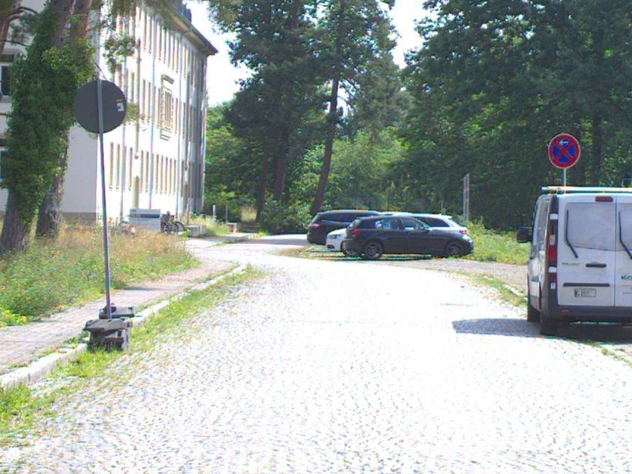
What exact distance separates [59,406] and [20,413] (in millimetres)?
1330

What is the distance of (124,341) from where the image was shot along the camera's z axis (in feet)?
91.4

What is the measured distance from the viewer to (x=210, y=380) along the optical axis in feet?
75.0

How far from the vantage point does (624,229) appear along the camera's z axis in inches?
1317

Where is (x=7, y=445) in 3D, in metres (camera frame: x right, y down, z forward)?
(-1.99, 1.34, 16.49)

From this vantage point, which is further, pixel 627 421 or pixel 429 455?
pixel 627 421

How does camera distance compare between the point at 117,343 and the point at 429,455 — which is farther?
the point at 117,343

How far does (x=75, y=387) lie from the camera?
21829 mm

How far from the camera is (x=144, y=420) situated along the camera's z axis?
18684 millimetres

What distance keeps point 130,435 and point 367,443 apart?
1652 mm

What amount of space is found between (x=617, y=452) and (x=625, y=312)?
54.6ft

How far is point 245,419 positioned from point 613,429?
2.74 metres

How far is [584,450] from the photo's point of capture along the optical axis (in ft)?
55.2

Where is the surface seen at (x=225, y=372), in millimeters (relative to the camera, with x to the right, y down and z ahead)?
(-847, 1267, 23830)

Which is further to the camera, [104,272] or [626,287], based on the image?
[104,272]

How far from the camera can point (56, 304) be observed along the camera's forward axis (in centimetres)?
3275

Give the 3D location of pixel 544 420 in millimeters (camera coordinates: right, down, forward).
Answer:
(1745, 1393, 19379)

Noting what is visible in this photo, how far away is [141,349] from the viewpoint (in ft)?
89.9

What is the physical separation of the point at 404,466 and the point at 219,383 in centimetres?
743

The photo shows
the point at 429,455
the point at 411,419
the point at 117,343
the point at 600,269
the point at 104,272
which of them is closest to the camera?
the point at 429,455

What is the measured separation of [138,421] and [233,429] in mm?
939

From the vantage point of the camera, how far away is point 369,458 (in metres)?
15.8

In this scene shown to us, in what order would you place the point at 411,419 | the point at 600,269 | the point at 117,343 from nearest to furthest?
1. the point at 411,419
2. the point at 117,343
3. the point at 600,269
